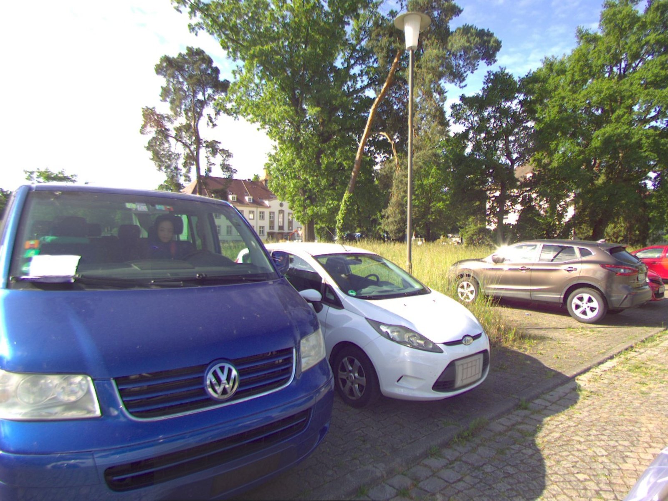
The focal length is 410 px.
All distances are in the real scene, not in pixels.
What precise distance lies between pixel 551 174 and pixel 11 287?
138 ft

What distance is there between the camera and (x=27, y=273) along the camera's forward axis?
2.23 m

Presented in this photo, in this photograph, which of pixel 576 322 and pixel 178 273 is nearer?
pixel 178 273

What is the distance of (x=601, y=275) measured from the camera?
784 centimetres

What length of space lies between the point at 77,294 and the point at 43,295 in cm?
15

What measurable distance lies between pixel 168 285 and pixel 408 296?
2634 millimetres

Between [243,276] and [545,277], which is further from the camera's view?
[545,277]

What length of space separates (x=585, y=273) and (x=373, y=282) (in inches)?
201

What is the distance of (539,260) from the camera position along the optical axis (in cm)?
878

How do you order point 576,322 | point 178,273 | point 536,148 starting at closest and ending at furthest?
point 178,273 → point 576,322 → point 536,148

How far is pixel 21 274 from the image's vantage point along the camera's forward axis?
2.18m

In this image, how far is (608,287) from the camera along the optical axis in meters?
7.73

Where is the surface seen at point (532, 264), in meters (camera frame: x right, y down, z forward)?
(4.28, 0.29, 8.82)

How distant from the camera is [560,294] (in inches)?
331

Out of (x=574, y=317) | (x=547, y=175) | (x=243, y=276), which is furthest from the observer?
(x=547, y=175)

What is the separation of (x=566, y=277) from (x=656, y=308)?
9.94 feet

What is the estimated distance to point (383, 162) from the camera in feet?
106

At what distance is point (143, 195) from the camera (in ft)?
10.1

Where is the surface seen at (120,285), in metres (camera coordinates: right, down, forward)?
(-1.18, 0.19, 2.31)

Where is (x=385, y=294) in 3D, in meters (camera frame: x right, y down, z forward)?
(0.54, 0.43, 4.22)

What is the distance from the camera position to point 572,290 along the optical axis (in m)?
8.47

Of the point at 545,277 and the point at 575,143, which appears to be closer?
the point at 545,277

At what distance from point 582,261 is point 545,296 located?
101cm
